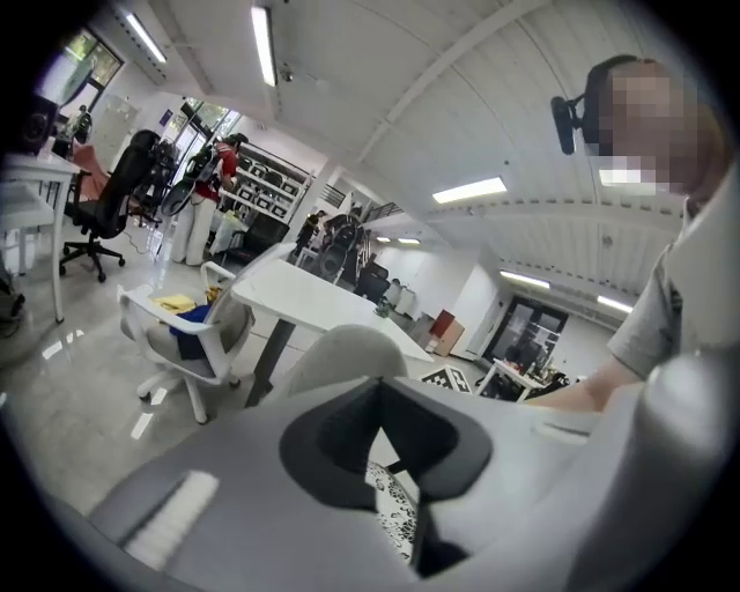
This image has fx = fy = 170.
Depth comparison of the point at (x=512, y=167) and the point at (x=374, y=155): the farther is the point at (x=374, y=155).
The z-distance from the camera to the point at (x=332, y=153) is 9.4 ft.
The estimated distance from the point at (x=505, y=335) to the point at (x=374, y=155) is 18.3 ft.
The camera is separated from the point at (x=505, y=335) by 14.1 ft.
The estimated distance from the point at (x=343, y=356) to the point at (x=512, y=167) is 8.7 ft.
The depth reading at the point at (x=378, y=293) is 8.5 ft.
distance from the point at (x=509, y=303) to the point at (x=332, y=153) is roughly 19.5 ft
